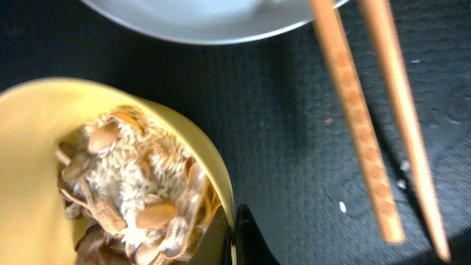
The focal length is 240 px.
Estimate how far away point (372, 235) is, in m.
0.133
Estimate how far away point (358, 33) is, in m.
0.111
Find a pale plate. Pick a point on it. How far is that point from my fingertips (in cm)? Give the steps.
Where the fingertips would meet: pixel (233, 217), depth ≈ 9.5 cm
Pale plate: pixel (208, 22), depth ≈ 11.1 cm
Forward = object depth − fingertip depth = 11.1 − 9.5 = 1.6 cm
Right of the fingertips ≈ -1.2 cm
Down from the fingertips ≈ -8.5 cm
Distance = √(forward² + right² + down²) = √(1.6² + (-1.2)² + (-8.5)²) = 8.7 cm
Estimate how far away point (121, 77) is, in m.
0.128
